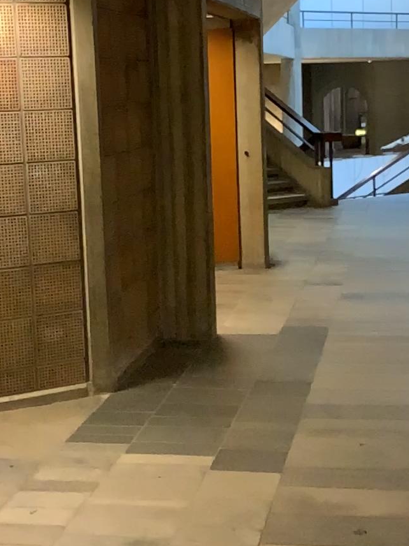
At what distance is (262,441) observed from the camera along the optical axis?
446cm

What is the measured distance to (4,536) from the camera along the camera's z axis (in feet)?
12.0

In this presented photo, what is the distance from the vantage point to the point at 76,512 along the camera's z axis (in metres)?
3.81

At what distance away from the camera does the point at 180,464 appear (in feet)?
13.9
